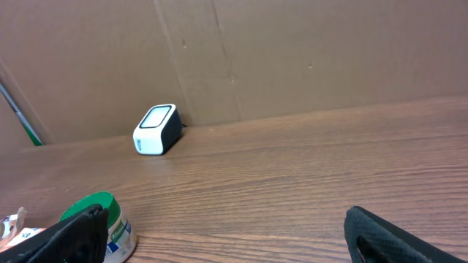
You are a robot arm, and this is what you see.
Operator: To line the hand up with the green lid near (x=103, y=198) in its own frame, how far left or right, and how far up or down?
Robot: Left by 17.2 cm, down by 14.1 cm.
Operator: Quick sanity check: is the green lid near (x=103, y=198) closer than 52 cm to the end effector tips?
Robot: Yes.
